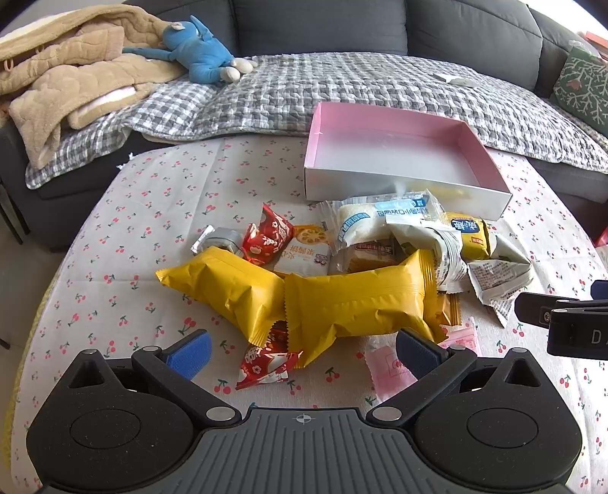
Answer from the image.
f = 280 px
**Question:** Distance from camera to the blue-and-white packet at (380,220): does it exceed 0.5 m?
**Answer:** No

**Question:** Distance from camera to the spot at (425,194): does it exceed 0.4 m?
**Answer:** No

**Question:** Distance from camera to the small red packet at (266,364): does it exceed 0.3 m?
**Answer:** No

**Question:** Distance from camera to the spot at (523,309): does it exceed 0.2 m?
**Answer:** No

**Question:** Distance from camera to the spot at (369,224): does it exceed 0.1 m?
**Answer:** Yes

